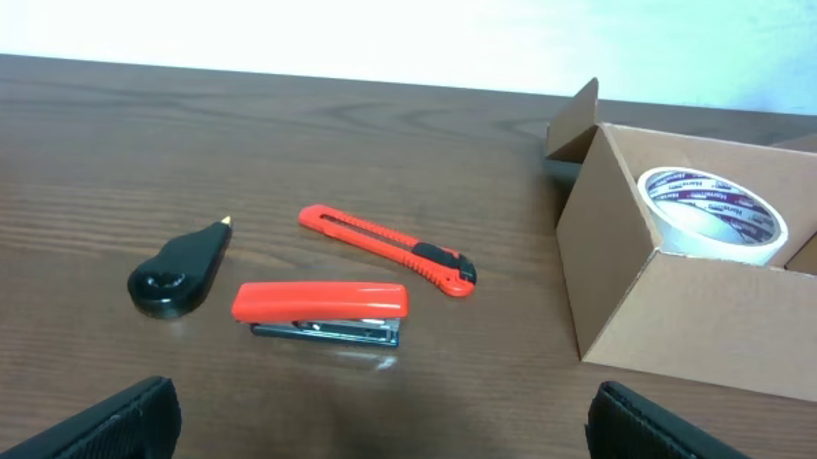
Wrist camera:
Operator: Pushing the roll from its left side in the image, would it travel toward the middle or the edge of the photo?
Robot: the edge
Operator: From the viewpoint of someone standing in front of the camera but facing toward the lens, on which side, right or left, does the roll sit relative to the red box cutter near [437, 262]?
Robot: left
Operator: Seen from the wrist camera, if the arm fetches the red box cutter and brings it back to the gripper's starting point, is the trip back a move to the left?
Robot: yes
